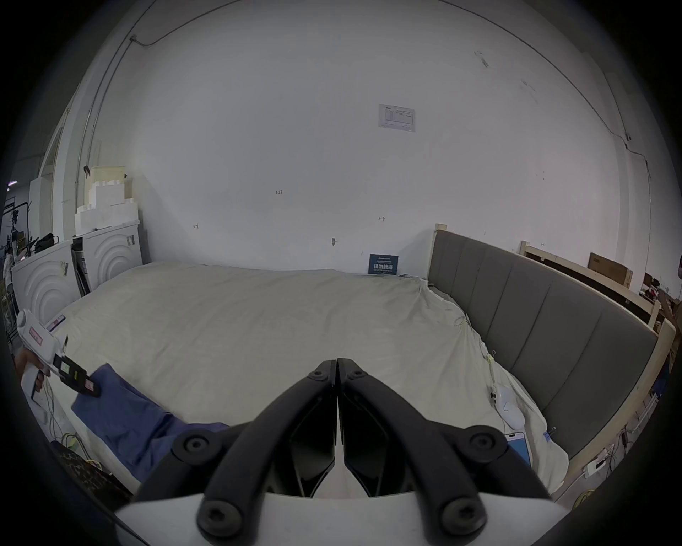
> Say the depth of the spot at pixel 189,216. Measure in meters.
1.133 m
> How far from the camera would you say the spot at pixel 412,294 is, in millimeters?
875 mm
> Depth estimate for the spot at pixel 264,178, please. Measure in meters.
1.067 m
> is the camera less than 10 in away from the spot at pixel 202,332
nope
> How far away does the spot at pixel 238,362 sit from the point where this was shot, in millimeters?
447 mm
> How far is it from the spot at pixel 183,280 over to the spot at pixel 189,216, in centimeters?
56.0 cm
